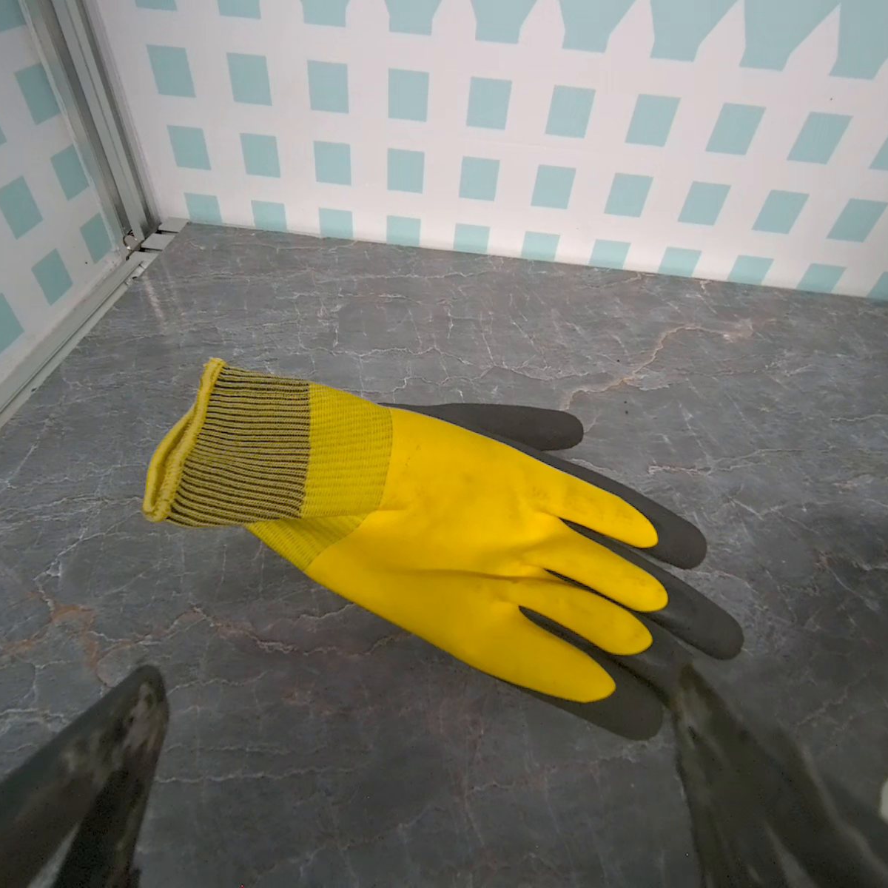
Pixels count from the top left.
How far does the yellow glove near <417, 513> lie from the point of view of this shot in mm? Roughly is fine. Return JSON.
Answer:
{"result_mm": 201}
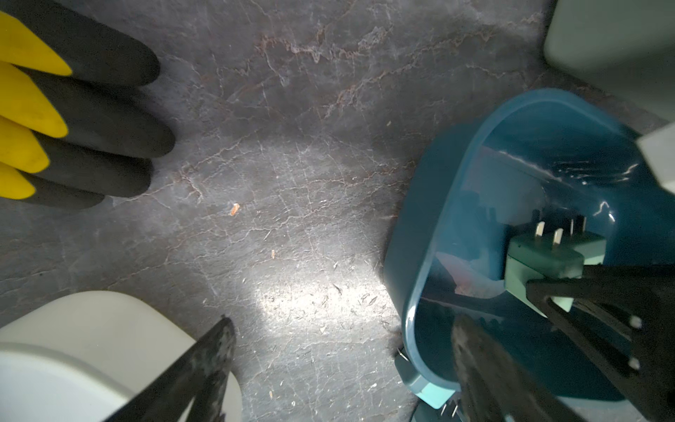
How far does the blue tray near <547, 160> lie from the point of view of this shot in mm? Roughly is fine. Return JSON.
Answer:
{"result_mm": 191}
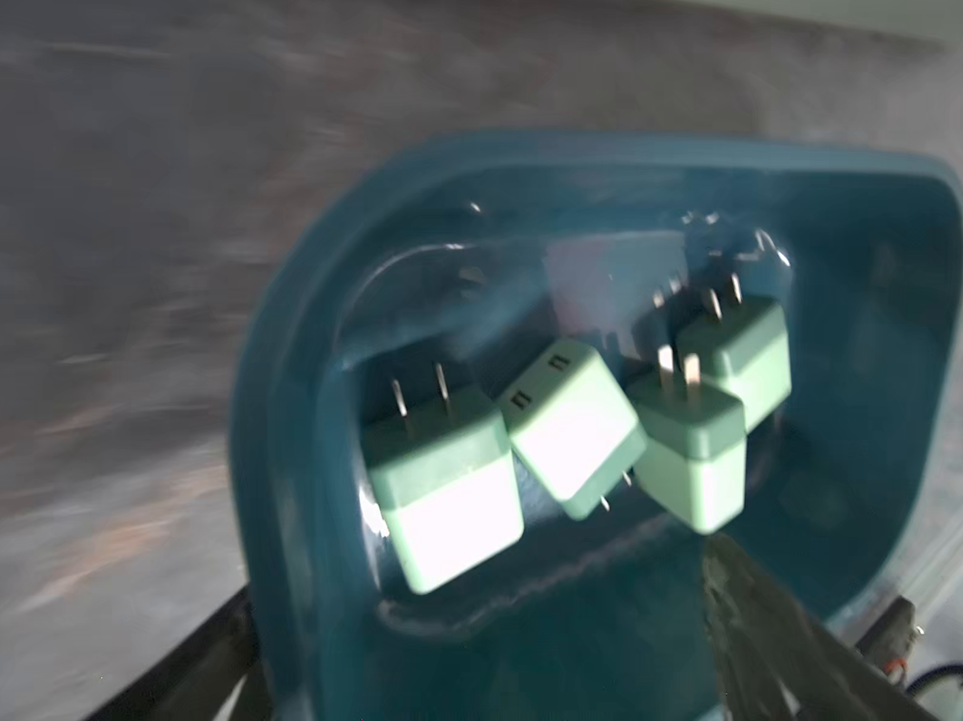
How far does the pale green squarish plastic plug near <574, 427> lie from the point of view of this shot in mm? Roughly is fine. Return JSON.
Answer:
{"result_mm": 139}
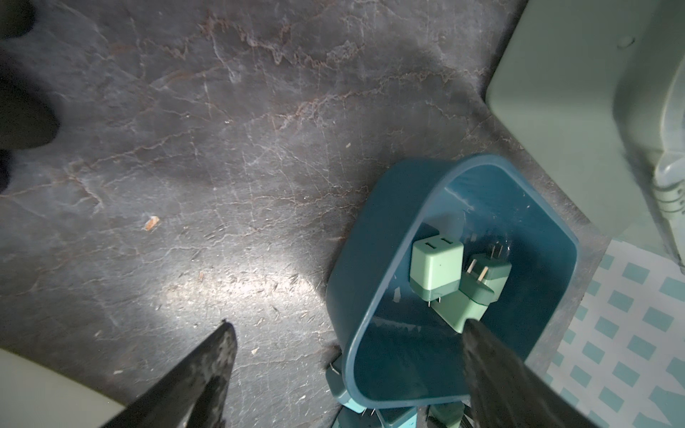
How far does the pale green squarish plastic plug near <436, 251> lie from the point of view of this shot in mm? Roughly is fine. Return JSON.
Answer:
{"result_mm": 199}
